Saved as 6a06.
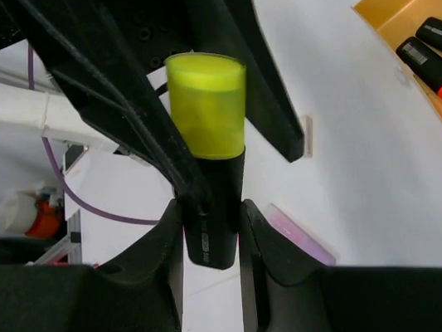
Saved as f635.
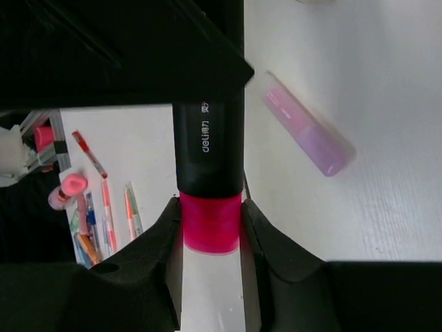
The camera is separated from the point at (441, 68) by 218 millimetres.
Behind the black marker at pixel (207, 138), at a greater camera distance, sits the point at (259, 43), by 205 millimetres.
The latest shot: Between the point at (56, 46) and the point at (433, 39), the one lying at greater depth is the point at (433, 39).
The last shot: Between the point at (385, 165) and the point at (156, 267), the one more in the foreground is the point at (156, 267).
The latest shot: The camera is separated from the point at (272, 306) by 63 millimetres.
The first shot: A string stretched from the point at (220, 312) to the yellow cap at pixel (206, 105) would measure 443 millimetres.
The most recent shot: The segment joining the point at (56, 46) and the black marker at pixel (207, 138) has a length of 58 millimetres.
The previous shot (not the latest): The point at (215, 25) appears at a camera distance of 106 millimetres.
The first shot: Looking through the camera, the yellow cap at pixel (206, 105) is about 102 millimetres away.
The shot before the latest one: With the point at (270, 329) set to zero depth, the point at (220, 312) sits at 412 millimetres.
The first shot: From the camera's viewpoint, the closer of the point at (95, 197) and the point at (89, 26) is the point at (89, 26).
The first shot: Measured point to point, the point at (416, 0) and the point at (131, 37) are 373 millimetres apart.
